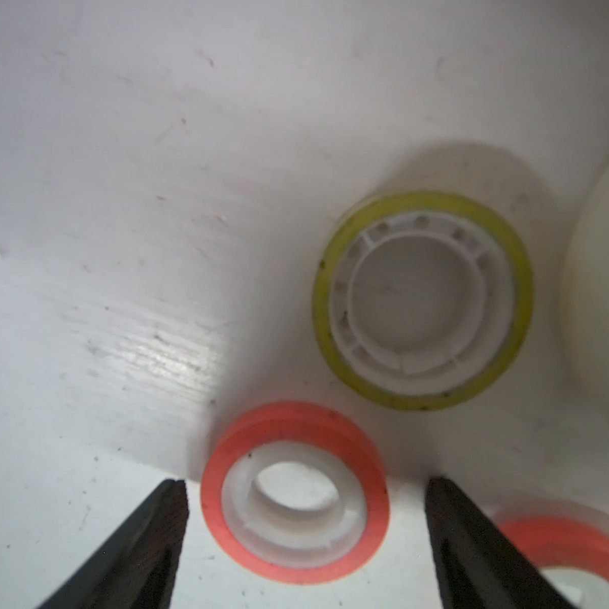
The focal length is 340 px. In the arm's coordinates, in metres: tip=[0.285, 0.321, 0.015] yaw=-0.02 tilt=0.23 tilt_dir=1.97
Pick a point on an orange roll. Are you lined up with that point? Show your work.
Orange roll: pixel (238, 452)
Spot straight below the gripper: (307, 481)
Offset right in the image ≈ -0.018 m
Offset up in the image ≈ 0.013 m
Image right, in the arm's axes = (cos(yaw), sin(yaw)) = (cos(-0.02), sin(-0.02)) = (1.000, -0.020)
Image up, in the arm's axes = (-sin(yaw), cos(yaw)) = (0.020, 1.000)
Move = offset right * image right + offset up * image up = -0.018 * (1.000, -0.020) + 0.013 * (0.020, 1.000) = (-0.018, 0.013) m
Goal = tip + move = (0.285, 0.321) + (-0.018, 0.013) = (0.267, 0.334) m
Distance to move = sqrt((-0.018)^2 + 0.013^2) = 0.022 m
Lined up (within 0.02 m)? 0.022 >= 0.02, so no
